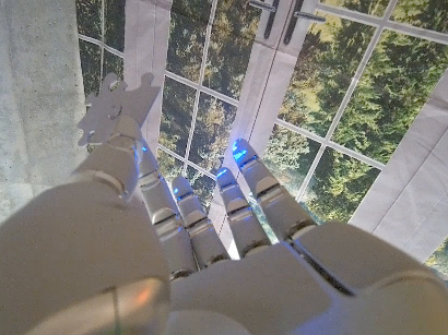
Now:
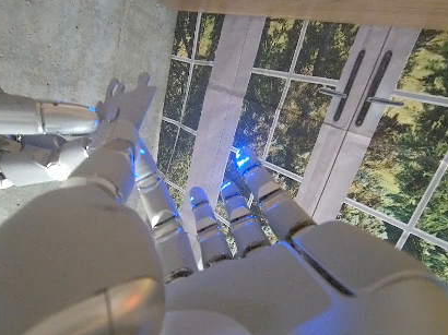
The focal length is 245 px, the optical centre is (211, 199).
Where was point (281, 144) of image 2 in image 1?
[216, 66]
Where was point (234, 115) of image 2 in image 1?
[163, 31]
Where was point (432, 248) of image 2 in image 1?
[341, 156]
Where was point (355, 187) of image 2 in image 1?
[284, 107]
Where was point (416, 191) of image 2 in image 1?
[332, 108]
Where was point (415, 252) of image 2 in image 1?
[329, 162]
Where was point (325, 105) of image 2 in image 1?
[255, 20]
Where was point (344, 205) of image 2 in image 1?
[276, 126]
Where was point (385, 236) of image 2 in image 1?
[308, 150]
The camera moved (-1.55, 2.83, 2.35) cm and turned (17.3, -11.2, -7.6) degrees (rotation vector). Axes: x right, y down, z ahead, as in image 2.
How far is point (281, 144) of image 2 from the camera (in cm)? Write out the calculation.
Same point in image 1: (216, 66)
Lens distortion: small, but non-square pixels can throw off triangulation
Depth by eye ≈ 60.1 cm
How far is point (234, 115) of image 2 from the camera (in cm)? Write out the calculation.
Same point in image 1: (163, 31)
Lens distortion: small, but non-square pixels can throw off triangulation
Depth by eye ≈ 69.5 cm
